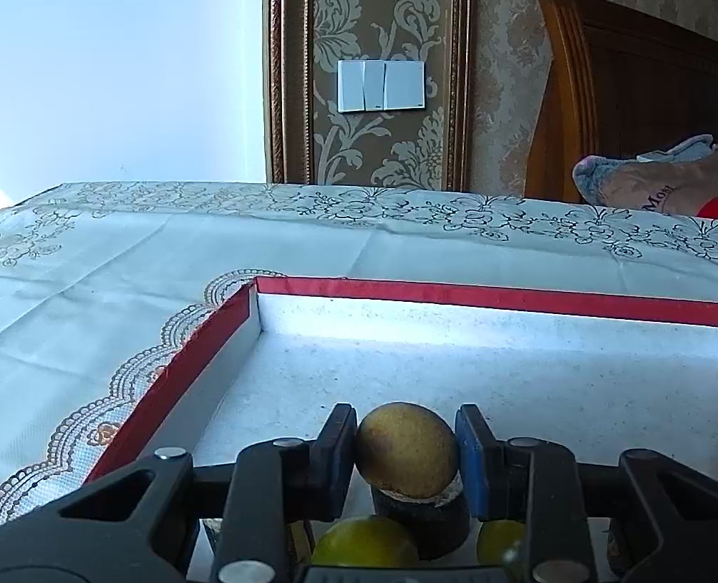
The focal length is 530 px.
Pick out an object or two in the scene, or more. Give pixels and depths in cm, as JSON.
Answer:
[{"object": "white tablecloth", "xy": [54, 271], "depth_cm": 39.7}, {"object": "red-edged tray", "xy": [512, 300], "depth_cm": 28.1}, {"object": "small yellow-brown fruit", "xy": [408, 448], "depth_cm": 13.4}]

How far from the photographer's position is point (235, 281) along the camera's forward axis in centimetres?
37.9

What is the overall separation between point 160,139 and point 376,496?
0.79 meters

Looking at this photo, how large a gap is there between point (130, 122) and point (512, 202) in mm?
602

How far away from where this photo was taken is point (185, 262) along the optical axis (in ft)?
1.35

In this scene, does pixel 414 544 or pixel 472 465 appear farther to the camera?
pixel 414 544

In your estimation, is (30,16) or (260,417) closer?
(260,417)

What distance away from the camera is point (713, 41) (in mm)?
1411

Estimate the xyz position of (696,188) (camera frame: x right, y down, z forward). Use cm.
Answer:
(69.3, -21.5, 93.5)

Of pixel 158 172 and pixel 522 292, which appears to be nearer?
pixel 522 292

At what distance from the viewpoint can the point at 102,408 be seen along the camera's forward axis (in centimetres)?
24.6

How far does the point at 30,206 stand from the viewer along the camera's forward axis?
573 mm

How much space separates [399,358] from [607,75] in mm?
1111

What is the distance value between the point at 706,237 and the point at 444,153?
24.05 inches

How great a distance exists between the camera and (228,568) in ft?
0.20

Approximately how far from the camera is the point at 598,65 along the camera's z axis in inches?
41.64

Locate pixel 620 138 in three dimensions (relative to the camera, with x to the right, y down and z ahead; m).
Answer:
(0.616, -0.367, 1.132)

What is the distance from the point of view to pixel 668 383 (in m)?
0.25
